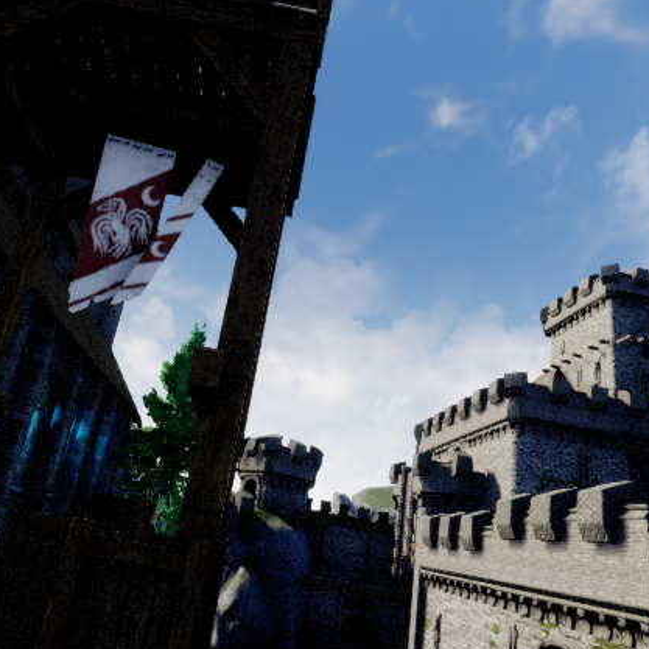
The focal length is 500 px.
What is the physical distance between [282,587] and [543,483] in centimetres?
2150

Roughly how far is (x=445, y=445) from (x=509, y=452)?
39.1 feet

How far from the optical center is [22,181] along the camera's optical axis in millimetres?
18309

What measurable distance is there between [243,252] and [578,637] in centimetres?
2154

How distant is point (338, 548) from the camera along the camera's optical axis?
47.1 metres

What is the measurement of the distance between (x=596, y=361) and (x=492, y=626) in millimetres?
34254

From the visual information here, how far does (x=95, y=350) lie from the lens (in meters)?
20.7

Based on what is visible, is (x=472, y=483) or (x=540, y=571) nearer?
(x=540, y=571)

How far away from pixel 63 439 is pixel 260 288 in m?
17.3

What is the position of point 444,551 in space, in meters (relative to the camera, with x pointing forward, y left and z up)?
(30.57, -7.36, -14.16)

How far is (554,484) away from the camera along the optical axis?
37934 mm

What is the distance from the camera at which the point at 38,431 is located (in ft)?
52.1

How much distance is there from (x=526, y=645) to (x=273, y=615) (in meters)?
20.7

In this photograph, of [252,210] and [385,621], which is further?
[385,621]

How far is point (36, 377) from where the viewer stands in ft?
47.1

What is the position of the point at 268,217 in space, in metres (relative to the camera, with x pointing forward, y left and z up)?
(5.05, 0.58, 1.04)

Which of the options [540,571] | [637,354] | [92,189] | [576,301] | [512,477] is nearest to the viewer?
[92,189]

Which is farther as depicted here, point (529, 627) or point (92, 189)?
point (529, 627)

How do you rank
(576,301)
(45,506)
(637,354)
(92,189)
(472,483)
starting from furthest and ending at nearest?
(576,301), (637,354), (472,483), (45,506), (92,189)

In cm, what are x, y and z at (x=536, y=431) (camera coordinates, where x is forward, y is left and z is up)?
(3923, -1583, -832)

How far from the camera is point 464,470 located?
41.1 m

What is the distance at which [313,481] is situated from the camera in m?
47.5

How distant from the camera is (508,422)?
3983 centimetres
